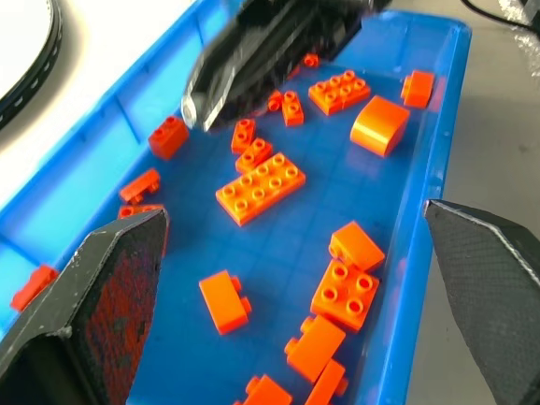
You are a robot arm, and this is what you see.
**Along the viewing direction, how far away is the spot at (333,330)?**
19.2 cm.

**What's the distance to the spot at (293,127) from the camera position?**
30.1 cm.

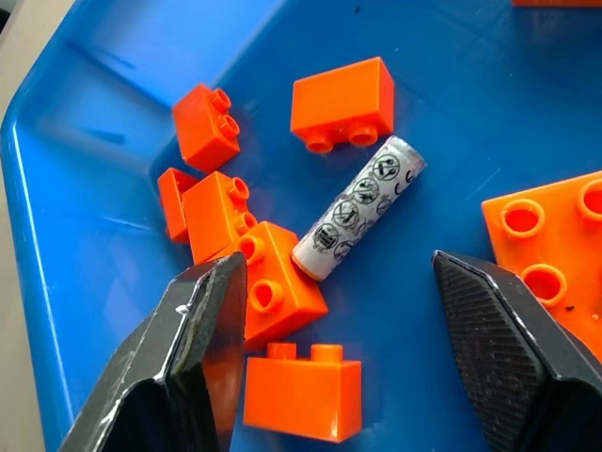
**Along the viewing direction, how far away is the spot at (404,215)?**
11.1 cm.

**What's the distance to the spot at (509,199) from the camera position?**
8.8 cm.

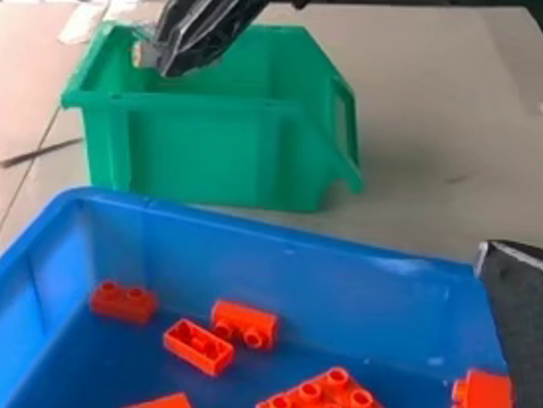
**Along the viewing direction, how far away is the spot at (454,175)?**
51.0 cm.

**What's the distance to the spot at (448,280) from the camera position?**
32.9 cm.

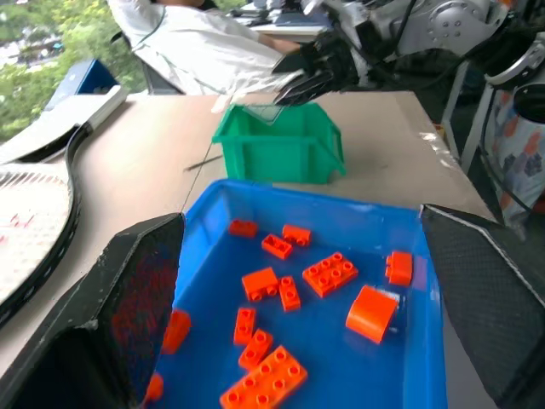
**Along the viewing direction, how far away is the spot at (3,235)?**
39.0 cm.

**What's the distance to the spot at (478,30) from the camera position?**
32.4 cm.

